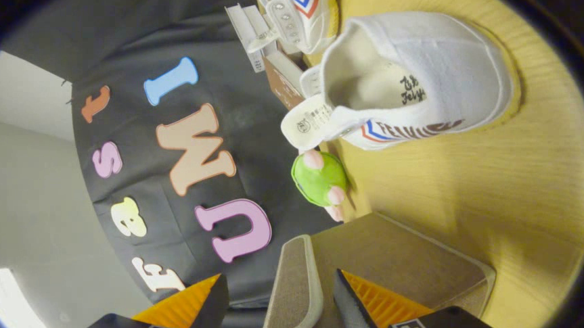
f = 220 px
> dist the beige fabric storage box located at (386, 265) to the small brown carton located at (284, 79)?
398 mm
> dist the spot at pixel (428, 232) to the small green plush toy located at (319, 178)?
273 mm
> dist the spot at pixel (438, 202) to the spot at pixel (123, 202)?
1312 mm
> dist the spot at pixel (409, 255) to the spot at pixel (129, 112)?
1282 mm
> dist the spot at pixel (277, 159) to the spot at pixel (164, 280)?
1018 mm
> camera to the small brown carton located at (284, 79) distance pls
414 mm
> Give me the difference in range between the small green plush toy located at (319, 178) and the beige fabric storage box located at (386, 265), the first being farther.
287 mm
